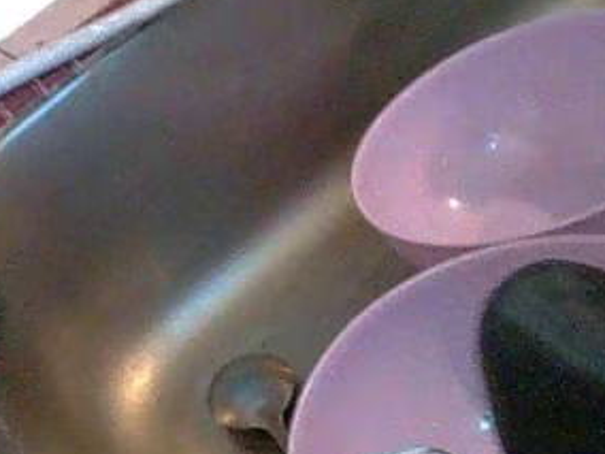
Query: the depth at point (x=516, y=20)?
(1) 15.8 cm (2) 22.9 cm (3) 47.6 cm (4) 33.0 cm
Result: 3
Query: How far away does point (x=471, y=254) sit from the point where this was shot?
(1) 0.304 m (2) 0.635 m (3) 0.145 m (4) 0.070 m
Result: 1
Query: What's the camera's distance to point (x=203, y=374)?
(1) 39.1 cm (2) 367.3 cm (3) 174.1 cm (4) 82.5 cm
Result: 1
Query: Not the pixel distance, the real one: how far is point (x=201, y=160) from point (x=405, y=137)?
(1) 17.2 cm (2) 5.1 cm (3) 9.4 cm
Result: 3
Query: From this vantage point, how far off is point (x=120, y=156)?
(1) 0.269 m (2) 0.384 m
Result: 2
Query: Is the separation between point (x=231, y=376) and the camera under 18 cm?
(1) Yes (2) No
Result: 2
